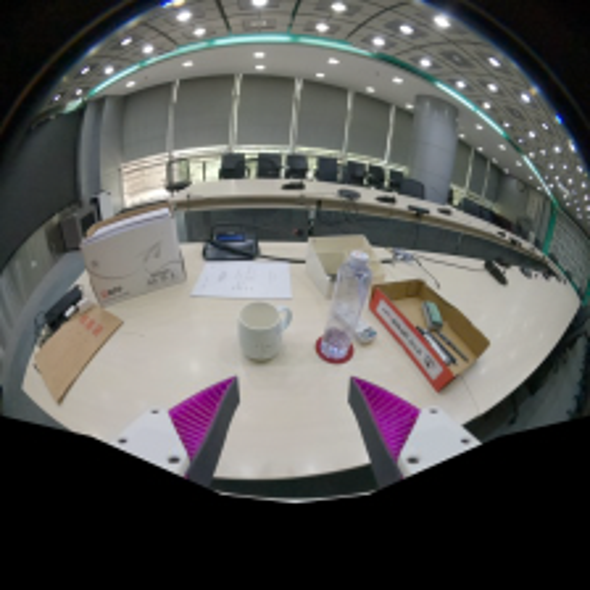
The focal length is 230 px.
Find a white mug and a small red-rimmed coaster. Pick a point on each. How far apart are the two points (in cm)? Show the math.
White mug: at (256, 335), depth ≈ 41.2 cm
Small red-rimmed coaster: at (322, 356), depth ≈ 49.1 cm
Offset in the image plane ≈ 14.4 cm
Depth offset = 49.1 - 41.2 = 7.9 cm
Total distance = √(offset in the image plane² + depth offset²) = √(14.4² + 7.9²) = 16.4 cm
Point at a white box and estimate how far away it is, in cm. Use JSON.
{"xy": [127, 256], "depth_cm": 51.0}
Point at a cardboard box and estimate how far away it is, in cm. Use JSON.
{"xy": [404, 296], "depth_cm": 69.5}
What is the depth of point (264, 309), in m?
0.472
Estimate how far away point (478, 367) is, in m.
0.466
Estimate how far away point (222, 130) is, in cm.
374.8
